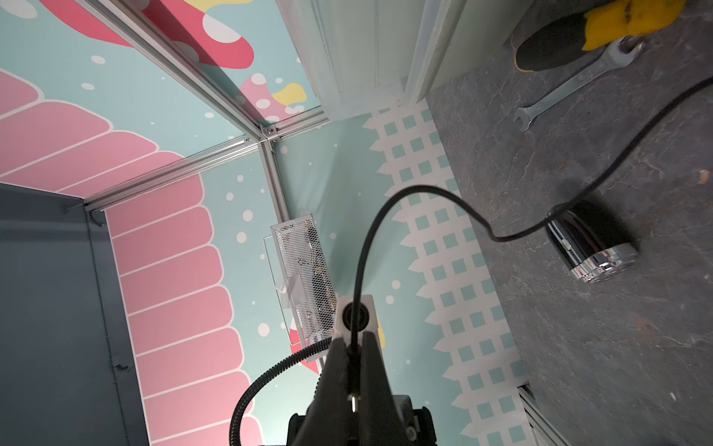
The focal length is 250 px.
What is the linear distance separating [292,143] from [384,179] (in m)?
0.271

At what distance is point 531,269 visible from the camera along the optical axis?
1.203 ft

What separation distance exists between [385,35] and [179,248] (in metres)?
0.738

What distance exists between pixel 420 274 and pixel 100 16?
66.4 centimetres

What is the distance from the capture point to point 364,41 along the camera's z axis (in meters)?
0.215

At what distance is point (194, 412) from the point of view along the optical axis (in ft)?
2.155

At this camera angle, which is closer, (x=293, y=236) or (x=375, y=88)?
(x=375, y=88)

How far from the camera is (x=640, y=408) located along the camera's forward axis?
0.840 ft

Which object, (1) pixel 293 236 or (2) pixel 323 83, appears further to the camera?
(1) pixel 293 236

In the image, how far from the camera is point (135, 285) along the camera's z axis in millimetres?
705

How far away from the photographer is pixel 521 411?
1.857 ft

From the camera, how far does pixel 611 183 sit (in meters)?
0.212

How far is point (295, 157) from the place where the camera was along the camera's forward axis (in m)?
0.682

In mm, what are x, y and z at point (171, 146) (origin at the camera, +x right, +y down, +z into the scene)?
(-444, -161, 616)

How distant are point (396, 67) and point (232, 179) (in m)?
0.577

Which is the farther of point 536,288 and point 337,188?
point 337,188

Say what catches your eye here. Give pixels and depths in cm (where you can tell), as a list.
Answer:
- thin black charging cable [386,208]
- electric shaver [590,251]: 21.8 cm
- wrench [575,85]: 21.4 cm

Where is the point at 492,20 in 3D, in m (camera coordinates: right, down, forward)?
(0.124, -0.159, 0.217)
